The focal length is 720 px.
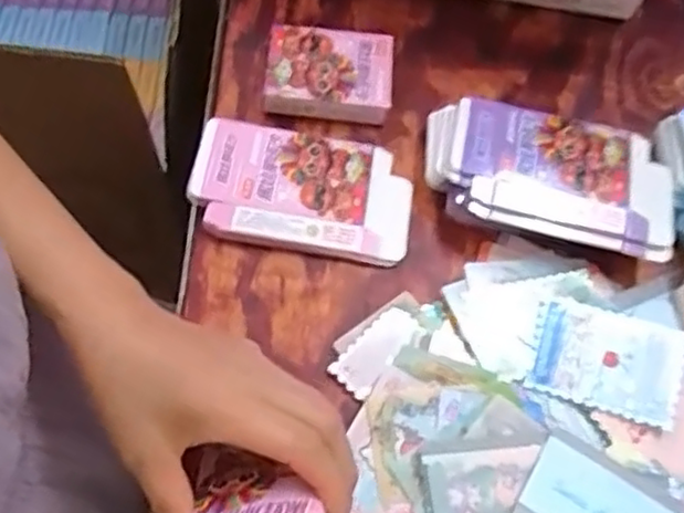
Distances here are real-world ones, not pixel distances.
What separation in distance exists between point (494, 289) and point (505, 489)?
12.7 cm

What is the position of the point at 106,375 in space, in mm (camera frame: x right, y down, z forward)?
(-112, 57, 341)

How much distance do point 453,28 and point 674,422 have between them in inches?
13.32

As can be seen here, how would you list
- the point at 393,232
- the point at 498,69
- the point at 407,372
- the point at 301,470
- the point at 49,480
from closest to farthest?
the point at 301,470 → the point at 49,480 → the point at 407,372 → the point at 393,232 → the point at 498,69

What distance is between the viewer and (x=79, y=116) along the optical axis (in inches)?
25.43

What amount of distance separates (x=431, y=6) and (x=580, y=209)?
0.706ft

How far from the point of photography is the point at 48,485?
0.400 m

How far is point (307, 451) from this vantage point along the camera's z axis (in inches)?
13.24

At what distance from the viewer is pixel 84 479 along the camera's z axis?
425mm

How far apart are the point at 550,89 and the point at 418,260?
0.603 feet

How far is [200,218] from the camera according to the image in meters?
0.488

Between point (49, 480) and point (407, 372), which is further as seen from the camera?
point (407, 372)

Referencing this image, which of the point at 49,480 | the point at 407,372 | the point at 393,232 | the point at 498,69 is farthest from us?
the point at 498,69

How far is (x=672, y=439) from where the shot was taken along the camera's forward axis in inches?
17.34

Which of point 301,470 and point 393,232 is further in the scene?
point 393,232

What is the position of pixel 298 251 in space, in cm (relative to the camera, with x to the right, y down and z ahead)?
(-2.9, -0.3, 48.6)

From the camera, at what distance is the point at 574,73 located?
1.869ft

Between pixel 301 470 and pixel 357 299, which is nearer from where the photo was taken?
pixel 301 470

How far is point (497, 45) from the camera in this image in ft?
1.933

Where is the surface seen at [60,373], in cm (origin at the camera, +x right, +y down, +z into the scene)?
(-17.0, 7.0, 43.1)

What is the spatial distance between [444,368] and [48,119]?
436 millimetres

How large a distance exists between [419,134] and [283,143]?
0.340 feet

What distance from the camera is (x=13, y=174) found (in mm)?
403
